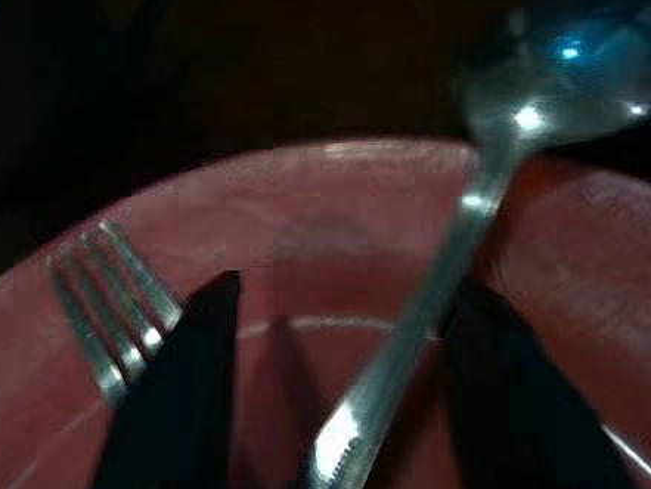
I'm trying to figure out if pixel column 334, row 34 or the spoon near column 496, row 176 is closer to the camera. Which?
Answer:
the spoon near column 496, row 176
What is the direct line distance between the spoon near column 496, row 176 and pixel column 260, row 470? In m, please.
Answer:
about 0.067 m
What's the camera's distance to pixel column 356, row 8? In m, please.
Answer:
about 0.169 m
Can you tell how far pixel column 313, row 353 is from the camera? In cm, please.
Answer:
about 11.7 cm
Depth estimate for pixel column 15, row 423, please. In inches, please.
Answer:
about 4.8 in
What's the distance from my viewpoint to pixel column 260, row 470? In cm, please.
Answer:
about 11.0 cm
